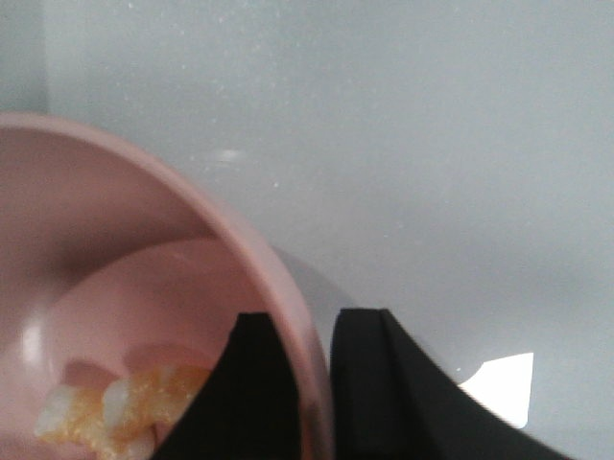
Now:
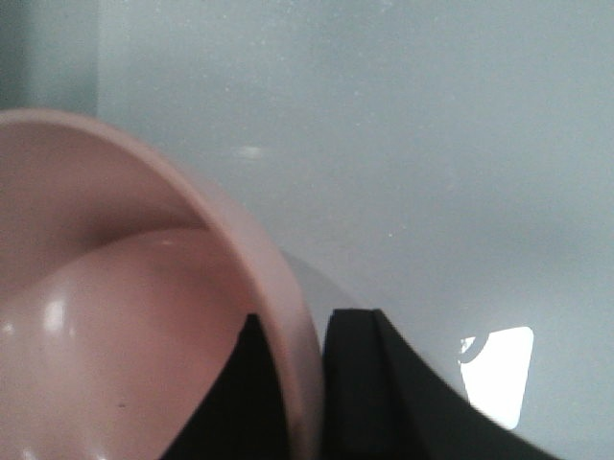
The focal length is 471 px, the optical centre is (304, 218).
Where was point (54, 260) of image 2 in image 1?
[0, 291]
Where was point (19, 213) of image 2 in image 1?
out of view
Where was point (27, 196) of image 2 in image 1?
out of view
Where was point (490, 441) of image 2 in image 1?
on the gripper
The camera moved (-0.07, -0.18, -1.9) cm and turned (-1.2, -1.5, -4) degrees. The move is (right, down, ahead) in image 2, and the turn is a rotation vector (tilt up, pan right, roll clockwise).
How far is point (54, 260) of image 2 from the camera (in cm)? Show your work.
Match in image 1: (0, 291)
Lens distortion: small
Corrected for the turn = (0, 291) rotated by (1.2, 1.5, 4) degrees = (14, 259)
Shift in x = 14 - 54 = -40 px
Pixels from centre = 14 - 304 = -290 px
Depth = (focal length * move right - pixels from centre * move ahead) / shift = (471 * (-0.07) - (-290) * (-1.9)) / (-40) = (-32.97 - 551) / (-40) = -583.97 / (-40) = 14.6 cm
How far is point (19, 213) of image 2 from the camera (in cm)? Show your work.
Match in image 1: out of view, so can't triangulate
Depth by eye ~ 13.4 cm
